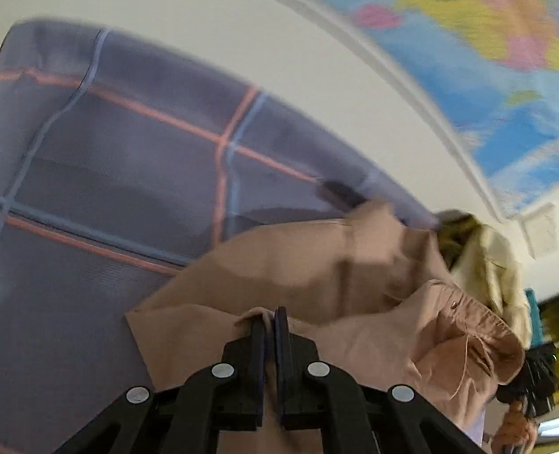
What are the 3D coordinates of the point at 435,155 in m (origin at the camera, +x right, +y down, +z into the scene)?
(0.194, -0.092, 0.292)

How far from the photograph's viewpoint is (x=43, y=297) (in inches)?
4.39

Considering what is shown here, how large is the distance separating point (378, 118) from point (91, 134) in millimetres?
275

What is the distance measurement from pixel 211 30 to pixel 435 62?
0.21 meters

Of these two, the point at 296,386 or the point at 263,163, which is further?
the point at 263,163

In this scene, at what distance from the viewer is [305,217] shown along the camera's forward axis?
26.9 cm

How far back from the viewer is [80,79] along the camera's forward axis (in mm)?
186

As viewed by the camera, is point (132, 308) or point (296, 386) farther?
point (132, 308)

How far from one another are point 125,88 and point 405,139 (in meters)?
0.30

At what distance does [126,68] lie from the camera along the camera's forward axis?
0.20 m

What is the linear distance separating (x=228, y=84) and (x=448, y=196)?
33.3 centimetres

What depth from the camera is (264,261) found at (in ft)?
0.66

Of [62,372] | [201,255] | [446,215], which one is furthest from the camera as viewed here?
[446,215]

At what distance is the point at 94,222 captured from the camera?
5.94 inches

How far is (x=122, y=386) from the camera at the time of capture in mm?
120

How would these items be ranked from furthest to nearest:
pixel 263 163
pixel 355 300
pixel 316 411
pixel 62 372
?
pixel 263 163, pixel 355 300, pixel 62 372, pixel 316 411

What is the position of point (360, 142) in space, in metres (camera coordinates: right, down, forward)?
(0.093, -0.098, 0.295)

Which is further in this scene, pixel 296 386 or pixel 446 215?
pixel 446 215

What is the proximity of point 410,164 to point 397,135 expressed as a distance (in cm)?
5.2

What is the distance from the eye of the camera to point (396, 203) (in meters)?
0.35

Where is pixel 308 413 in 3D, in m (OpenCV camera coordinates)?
(0.009, 0.051, 0.063)

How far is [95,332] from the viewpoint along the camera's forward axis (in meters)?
0.12

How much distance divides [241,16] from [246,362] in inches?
9.78
